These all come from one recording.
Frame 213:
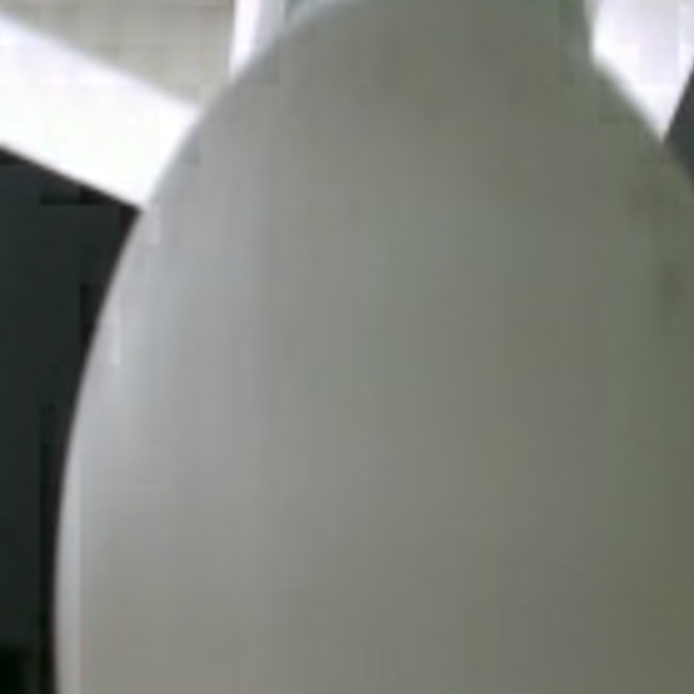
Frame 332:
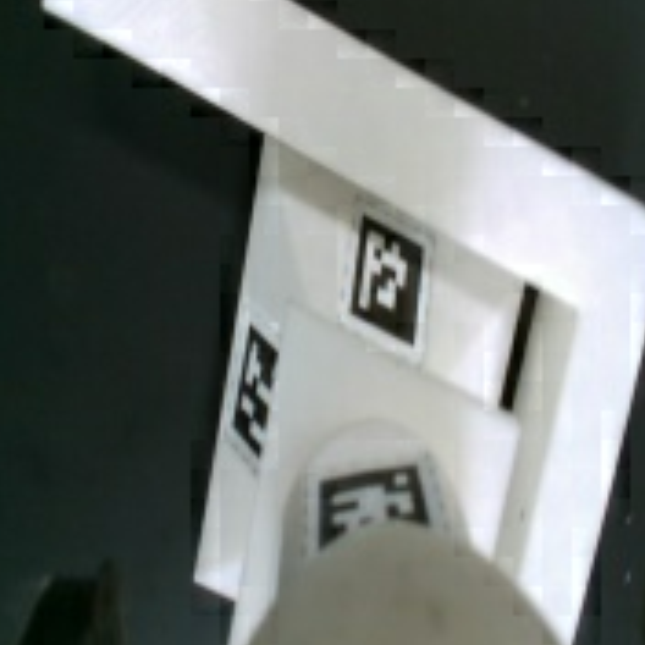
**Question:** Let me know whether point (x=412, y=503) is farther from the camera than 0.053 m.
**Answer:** yes

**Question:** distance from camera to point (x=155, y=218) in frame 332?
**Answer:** 0.190 m, roughly.

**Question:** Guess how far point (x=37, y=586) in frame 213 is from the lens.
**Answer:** Roughly 0.292 m from the viewpoint.

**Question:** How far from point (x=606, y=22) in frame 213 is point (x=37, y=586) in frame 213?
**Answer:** Around 0.228 m.

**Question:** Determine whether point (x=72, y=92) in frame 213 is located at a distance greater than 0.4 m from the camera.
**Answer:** no

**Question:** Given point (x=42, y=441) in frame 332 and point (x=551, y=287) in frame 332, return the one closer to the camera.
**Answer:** The closer one is point (x=551, y=287) in frame 332.

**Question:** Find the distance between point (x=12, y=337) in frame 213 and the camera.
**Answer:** I'd estimate 0.243 m.

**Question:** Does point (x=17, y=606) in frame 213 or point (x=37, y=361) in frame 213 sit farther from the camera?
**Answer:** Point (x=17, y=606) in frame 213 is more distant.

